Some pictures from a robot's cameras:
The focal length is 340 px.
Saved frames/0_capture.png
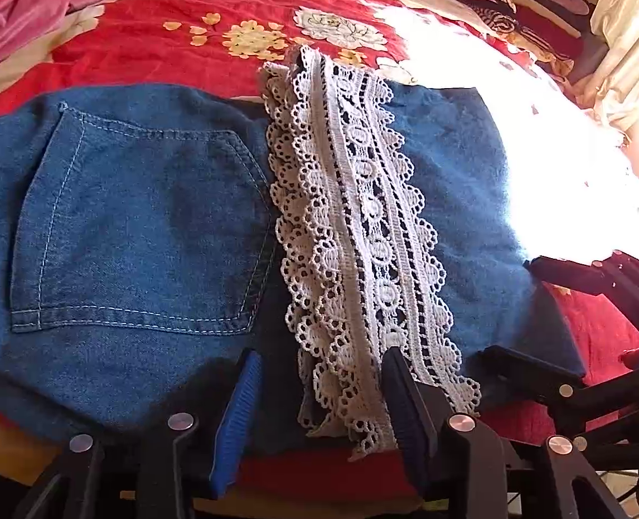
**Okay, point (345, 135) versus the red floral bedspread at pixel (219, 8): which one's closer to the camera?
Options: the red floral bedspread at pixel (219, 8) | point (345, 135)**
point (345, 135)

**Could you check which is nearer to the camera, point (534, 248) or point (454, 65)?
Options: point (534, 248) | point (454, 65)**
point (534, 248)

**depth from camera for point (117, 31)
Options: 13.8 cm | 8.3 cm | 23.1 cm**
23.1 cm

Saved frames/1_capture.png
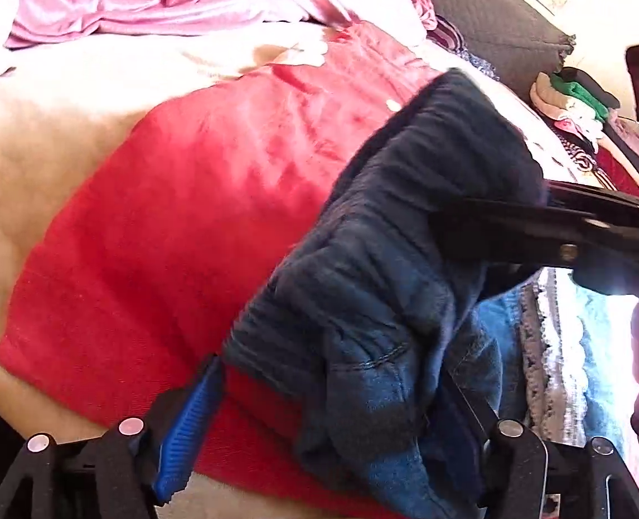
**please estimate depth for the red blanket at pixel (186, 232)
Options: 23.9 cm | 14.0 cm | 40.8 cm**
14.0 cm

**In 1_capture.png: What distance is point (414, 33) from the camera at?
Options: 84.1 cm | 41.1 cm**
84.1 cm

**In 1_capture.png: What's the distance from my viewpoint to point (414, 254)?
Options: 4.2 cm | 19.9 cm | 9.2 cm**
9.2 cm

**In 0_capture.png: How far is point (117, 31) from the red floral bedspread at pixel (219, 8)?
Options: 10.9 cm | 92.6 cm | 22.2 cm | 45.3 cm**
10.9 cm

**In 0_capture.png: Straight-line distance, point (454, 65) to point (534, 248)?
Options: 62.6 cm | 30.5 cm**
30.5 cm

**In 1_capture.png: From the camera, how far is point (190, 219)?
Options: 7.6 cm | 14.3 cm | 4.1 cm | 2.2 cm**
14.3 cm

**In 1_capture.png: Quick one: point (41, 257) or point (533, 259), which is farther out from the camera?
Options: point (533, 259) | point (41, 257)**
point (41, 257)

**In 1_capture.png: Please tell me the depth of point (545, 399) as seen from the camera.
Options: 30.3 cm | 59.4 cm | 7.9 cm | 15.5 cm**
15.5 cm

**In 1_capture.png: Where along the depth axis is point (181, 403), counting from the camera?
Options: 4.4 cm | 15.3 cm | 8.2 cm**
8.2 cm

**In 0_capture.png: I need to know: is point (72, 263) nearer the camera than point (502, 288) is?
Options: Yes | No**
Yes

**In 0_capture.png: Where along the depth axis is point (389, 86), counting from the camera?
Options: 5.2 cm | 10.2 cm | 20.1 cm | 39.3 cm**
20.1 cm

